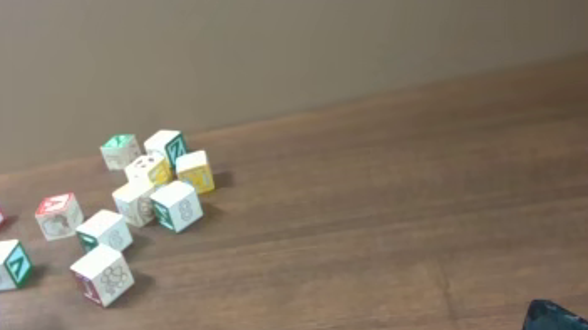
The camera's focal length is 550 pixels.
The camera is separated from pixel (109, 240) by forty-four centimetres.
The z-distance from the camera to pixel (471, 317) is thirty-three centimetres.
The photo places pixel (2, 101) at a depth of sixty-two centimetres.
